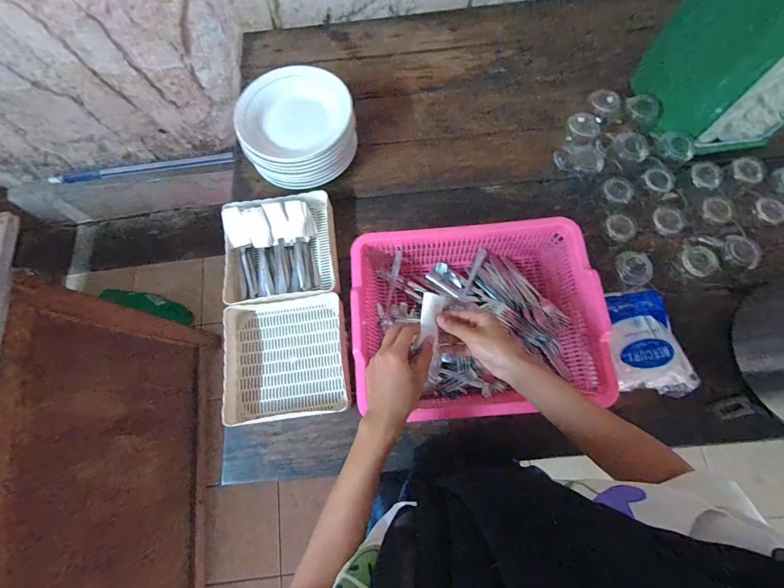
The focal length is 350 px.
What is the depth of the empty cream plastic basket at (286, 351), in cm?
63.9
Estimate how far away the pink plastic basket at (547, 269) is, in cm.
60.4
